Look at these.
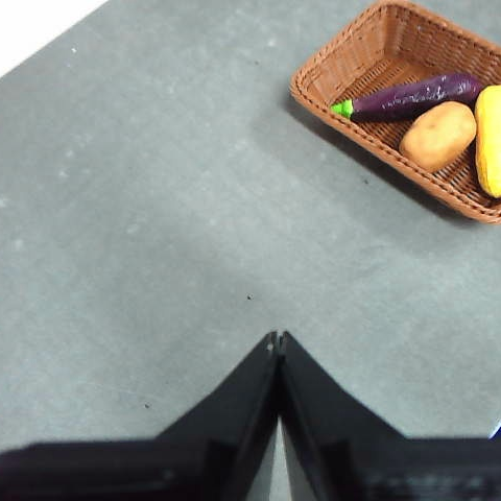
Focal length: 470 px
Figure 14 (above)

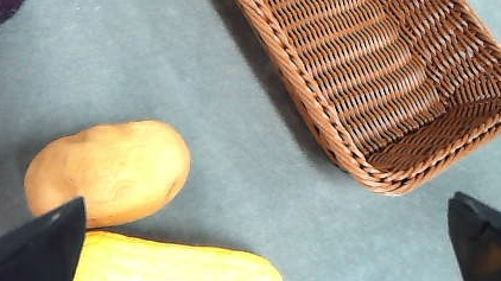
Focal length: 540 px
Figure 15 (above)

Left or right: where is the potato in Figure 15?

left

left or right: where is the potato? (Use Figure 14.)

right

